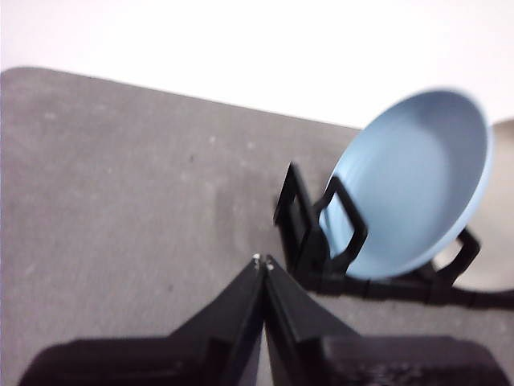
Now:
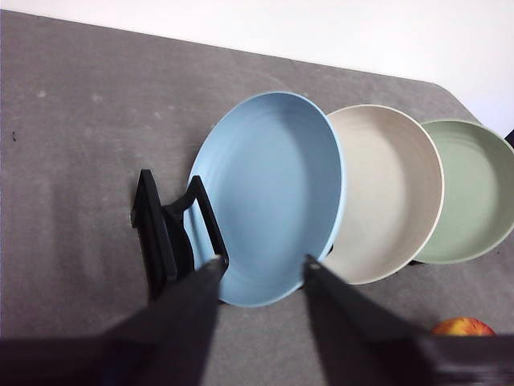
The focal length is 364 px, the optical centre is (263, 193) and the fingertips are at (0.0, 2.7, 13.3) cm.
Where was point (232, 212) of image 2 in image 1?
[368, 210]
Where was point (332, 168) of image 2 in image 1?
[477, 148]
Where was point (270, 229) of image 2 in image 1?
[409, 215]
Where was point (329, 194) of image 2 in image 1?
[471, 173]
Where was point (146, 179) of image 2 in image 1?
[295, 171]
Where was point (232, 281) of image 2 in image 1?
[363, 261]
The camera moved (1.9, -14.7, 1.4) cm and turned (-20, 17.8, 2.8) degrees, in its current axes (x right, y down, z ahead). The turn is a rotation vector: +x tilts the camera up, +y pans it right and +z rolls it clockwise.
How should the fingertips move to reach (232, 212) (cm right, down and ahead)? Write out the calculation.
Same point in image 1: (368, 210)
Lens distortion: small
Corrected for the turn = (368, 210) rotated by (20, -17.8, -2.8) degrees = (251, 78)
Disparity in y = 78 - 212 = -134 px
Pixels from centre = 78 - 193 = -115 px
Depth = (focal length * move down - pixels from centre * move ahead) / disparity = (364 * (-14.7) - (-115) * 1.4) / (-134) = (-5350.8 - (-161)) / (-134) = -5189.8 / (-134) = 38.7 cm
Right of the camera = (x - centre x) * depth / focal length = (232 - 263) * 38.7 / 364 = -3.3 cm
Down from the camera = (y - centre y) * depth / focal length = (212 - 193) * 38.7 / 364 = 2.0 cm
From the fingertips = (right, down, depth) - fingertips = (-3.3, 2.0, 38.7) - (0.0, 2.7, 13.3) = (-3.3, -0.7, 25.4) cm
Between the fingers? no
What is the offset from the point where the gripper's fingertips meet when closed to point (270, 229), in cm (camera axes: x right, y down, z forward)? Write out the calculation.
Same point in image 1: (409, 215)
Lens distortion: small
Corrected for the turn = (409, 215) rotated by (20, -17.8, -2.8) degrees = (289, 83)
Disparity in y = 83 - 229 = -146 px
Pixels from centre = 83 - 193 = -110 px
Depth = (focal length * move down - pixels from centre * move ahead) / disparity = (364 * (-14.7) - (-110) * 1.4) / (-146) = (-5350.8 - (-154)) / (-146) = -5196.8 / (-146) = 35.6 cm
Right of the camera = (x - centre x) * depth / focal length = (270 - 263) * 35.6 / 364 = 0.7 cm
Down from the camera = (y - centre y) * depth / focal length = (229 - 193) * 35.6 / 364 = 3.5 cm
From the fingertips = (right, down, depth) - fingertips = (0.7, 3.5, 35.6) - (0.0, 2.7, 13.3) = (0.7, 0.8, 22.3) cm
Between the fingers? no
